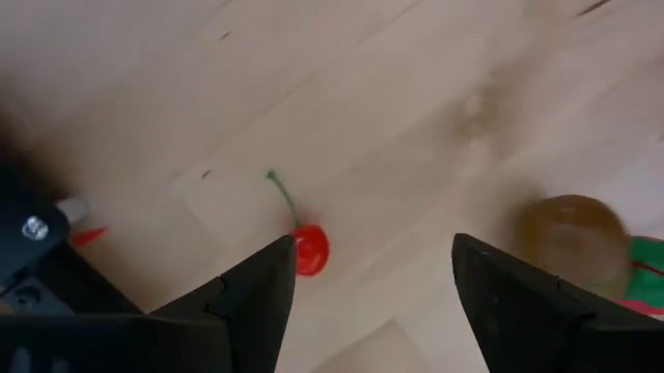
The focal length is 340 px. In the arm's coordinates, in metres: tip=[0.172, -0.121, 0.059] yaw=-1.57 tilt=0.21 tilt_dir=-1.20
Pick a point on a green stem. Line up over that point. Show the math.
Green stem: pixel (271, 176)
Where the gripper would land: (329, 192)
Offset right in the picture ~ -0.029 m
Offset up in the picture ~ 0.010 m
Picture right, in the arm's axes = (cos(yaw), sin(yaw)) = (cos(-1.57), sin(-1.57)) = (0.001, -1.000)
Picture up, in the arm's axes = (-sin(yaw), cos(yaw)) = (1.000, 0.001)
Move = offset right * picture right + offset up * picture up = -0.029 * (0.001, -1.000) + 0.010 * (1.000, 0.001) = (0.010, 0.029) m
Goal = tip + move = (0.172, -0.121) + (0.010, 0.029) = (0.182, -0.092) m
Length of the move = sqrt(0.010**2 + 0.029**2) = 0.031 m
Already lined up (within 0.02 m)? 0.031 >= 0.02, so no
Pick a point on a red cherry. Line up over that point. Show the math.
Red cherry: pixel (312, 244)
Where the gripper would land: (329, 192)
Offset right in the picture ~ -0.010 m
Offset up in the picture ~ -0.023 m
Picture right, in the arm's axes = (cos(yaw), sin(yaw)) = (cos(-1.57), sin(-1.57)) = (0.001, -1.000)
Picture up, in the arm's axes = (-sin(yaw), cos(yaw)) = (1.000, 0.001)
Move = offset right * picture right + offset up * picture up = -0.010 * (0.001, -1.000) + (-0.023) * (1.000, 0.001) = (-0.023, 0.010) m
Goal = tip + move = (0.172, -0.121) + (-0.023, 0.010) = (0.149, -0.111) m
Length of the move = sqrt((-0.023)**2 + 0.010**2) = 0.025 m
Already lined up (within 0.02 m)? 0.025 >= 0.02, so no
